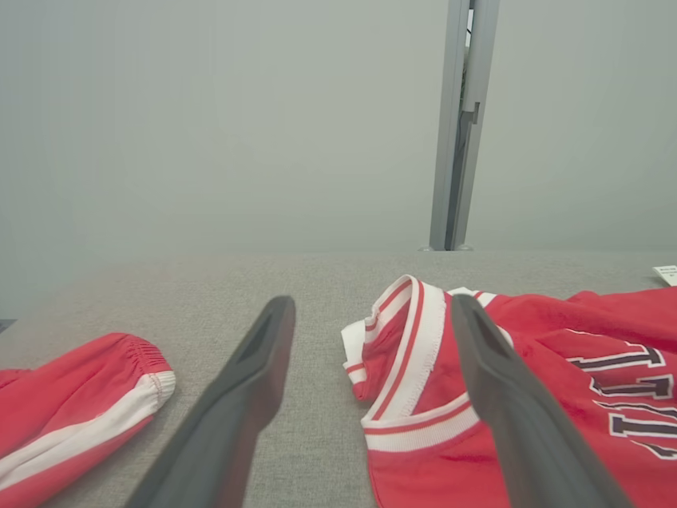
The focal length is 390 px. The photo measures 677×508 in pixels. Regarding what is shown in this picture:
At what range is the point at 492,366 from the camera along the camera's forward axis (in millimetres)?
76

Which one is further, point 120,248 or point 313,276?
point 120,248

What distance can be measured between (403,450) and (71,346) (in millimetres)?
282

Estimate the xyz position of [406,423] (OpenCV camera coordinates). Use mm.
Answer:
(37, 93, 207)

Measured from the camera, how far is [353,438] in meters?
0.220

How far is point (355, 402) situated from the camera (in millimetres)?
244

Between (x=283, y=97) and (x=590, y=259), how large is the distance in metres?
0.510

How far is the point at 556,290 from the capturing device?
1.155ft

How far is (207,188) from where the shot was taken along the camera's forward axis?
733 millimetres

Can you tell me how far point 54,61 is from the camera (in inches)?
25.78

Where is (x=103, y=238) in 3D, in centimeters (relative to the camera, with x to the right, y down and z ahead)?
(-44.6, -2.8, 79.1)

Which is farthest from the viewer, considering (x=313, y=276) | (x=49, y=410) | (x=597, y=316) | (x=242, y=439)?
(x=313, y=276)

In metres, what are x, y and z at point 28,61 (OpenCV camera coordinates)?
(-0.482, -0.299, 0.657)

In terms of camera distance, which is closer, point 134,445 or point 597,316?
point 134,445

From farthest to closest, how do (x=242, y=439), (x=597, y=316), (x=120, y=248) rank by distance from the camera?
(x=120, y=248)
(x=597, y=316)
(x=242, y=439)

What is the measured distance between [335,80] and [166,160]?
1.055ft

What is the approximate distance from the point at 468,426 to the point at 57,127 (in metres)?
0.794

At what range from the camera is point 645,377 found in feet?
0.709

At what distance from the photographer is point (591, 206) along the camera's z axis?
694 millimetres

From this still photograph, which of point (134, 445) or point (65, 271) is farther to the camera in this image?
point (65, 271)

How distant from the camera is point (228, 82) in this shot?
2.140 feet

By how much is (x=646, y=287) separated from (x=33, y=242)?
0.997 meters

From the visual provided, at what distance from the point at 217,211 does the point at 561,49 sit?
63.8 centimetres
